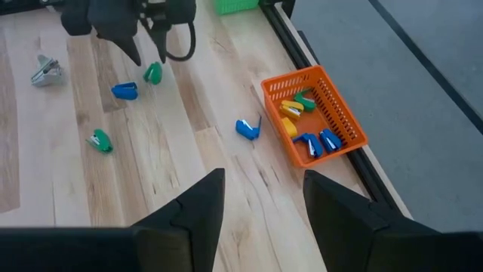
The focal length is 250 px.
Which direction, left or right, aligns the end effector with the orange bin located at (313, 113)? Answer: right
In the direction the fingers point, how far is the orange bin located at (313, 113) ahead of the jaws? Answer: 0.323 m
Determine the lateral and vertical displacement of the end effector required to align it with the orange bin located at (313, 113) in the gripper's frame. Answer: 0.115 m right / 0.057 m down
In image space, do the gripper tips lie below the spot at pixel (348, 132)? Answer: yes
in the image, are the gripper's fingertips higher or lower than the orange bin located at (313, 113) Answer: lower
